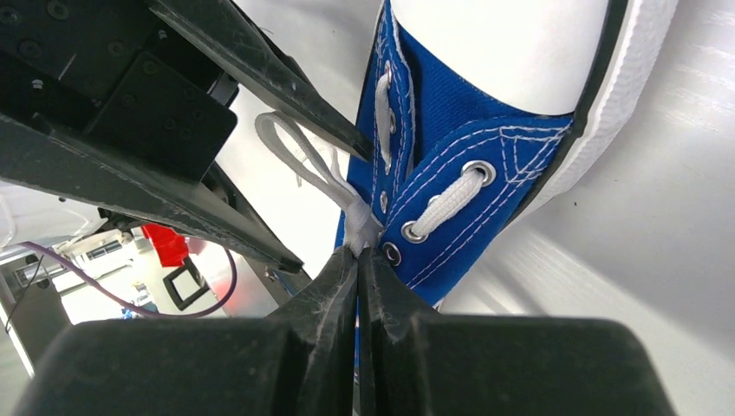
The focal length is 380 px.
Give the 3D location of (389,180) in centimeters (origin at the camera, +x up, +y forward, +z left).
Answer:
(1.0, 14.4, -1.0)

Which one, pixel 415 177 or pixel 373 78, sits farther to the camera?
pixel 373 78

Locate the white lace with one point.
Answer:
[360,227]

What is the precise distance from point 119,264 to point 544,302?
333.0 cm

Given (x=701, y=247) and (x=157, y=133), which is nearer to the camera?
(x=701, y=247)

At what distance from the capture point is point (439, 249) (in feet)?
0.433

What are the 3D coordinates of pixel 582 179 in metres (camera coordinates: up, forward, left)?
(0.009, 0.130, -0.077)

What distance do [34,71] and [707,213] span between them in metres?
0.211

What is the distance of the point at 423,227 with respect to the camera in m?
0.125

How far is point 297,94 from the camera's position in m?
0.121

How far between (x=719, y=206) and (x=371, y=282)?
3.94 inches

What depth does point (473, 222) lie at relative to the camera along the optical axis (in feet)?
0.401

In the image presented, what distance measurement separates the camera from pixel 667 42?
0.099 meters

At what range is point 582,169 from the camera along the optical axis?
0.114 m

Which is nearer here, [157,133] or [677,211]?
[677,211]

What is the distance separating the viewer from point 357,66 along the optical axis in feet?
0.653

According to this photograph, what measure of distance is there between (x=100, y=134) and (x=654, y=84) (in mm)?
183

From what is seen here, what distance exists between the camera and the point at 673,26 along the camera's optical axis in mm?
97
